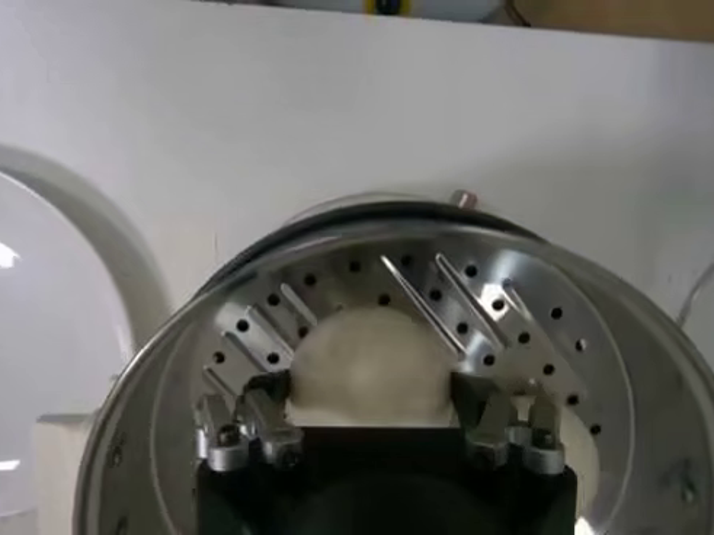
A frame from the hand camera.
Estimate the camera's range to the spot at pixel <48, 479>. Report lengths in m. 0.226 m
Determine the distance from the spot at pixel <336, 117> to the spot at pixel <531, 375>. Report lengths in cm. 23.8 cm
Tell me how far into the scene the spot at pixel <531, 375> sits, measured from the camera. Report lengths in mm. 273 mm
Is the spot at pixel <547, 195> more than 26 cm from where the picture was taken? yes
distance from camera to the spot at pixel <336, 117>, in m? 0.376 m
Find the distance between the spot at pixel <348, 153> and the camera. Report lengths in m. 0.382 m
